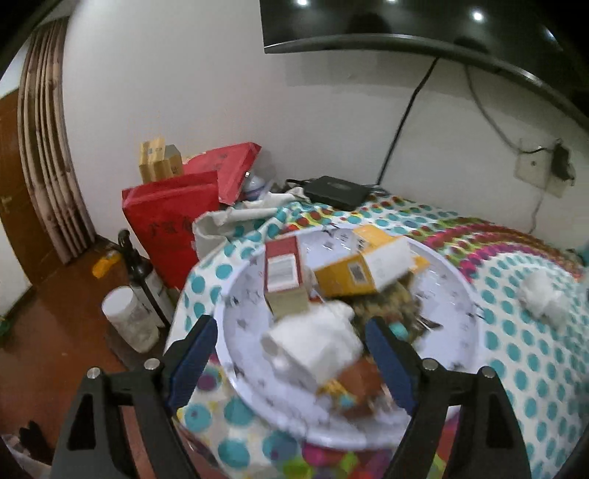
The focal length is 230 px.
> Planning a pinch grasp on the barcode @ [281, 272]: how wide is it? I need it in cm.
About 2cm across.
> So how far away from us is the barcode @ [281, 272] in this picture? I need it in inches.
Somewhere near 6in.
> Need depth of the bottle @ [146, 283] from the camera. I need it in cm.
32cm.
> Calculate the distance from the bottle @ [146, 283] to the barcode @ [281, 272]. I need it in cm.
28cm or so.
